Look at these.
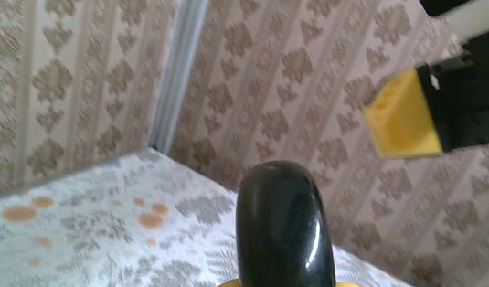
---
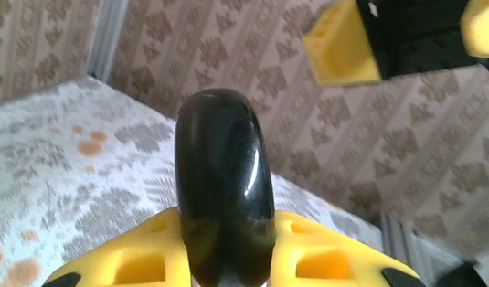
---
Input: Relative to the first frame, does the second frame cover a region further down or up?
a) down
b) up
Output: a
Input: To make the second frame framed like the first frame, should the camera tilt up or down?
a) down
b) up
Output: b
